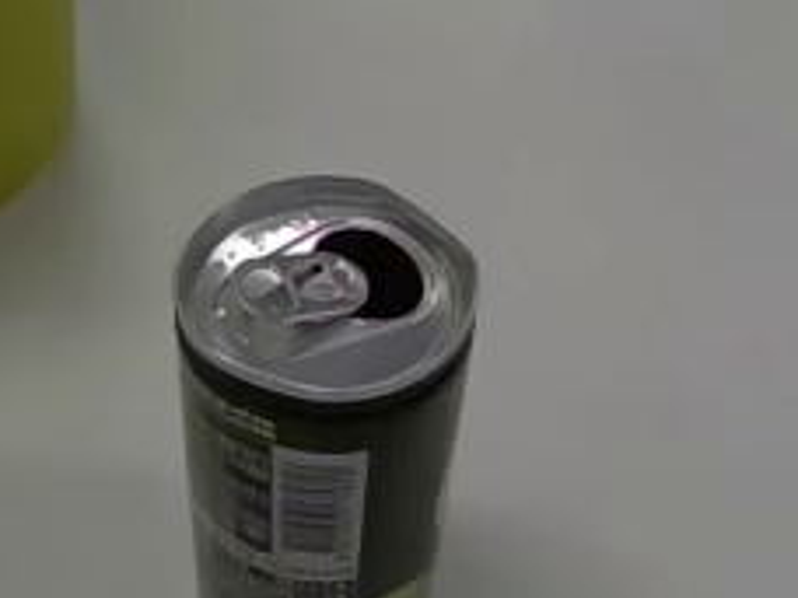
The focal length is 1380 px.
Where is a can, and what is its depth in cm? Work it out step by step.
Position in the image: (320, 442)
Endpoints: (187, 444), (459, 422)
Span in the image = √((459 - 187)² + (444 - 422)²) = 273 px
Real span ≈ 4.8 cm
Distance = focal length × real span / span in the image = 1380 × 4.8 / 273 = 24.3 cm
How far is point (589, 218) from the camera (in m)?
0.39
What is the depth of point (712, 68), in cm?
43.0
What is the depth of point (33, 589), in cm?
31.1
